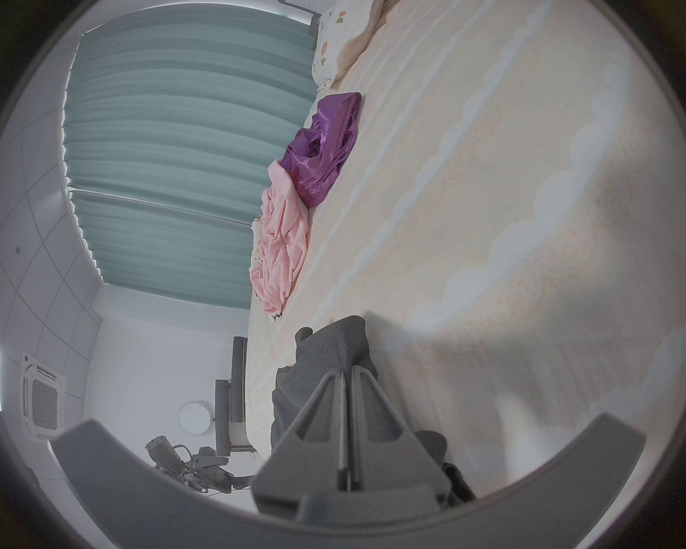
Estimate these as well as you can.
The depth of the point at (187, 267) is 73.1 inches.
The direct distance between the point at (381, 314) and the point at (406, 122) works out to 6.6 inches.
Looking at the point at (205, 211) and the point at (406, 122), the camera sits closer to the point at (406, 122).
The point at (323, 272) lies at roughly 9.1 inches from the camera.
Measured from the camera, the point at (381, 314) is 5.1 inches away.
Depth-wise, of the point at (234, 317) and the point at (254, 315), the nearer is the point at (254, 315).
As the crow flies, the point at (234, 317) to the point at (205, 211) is 66.8 inches.
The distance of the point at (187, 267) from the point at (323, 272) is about 97.7 inches.
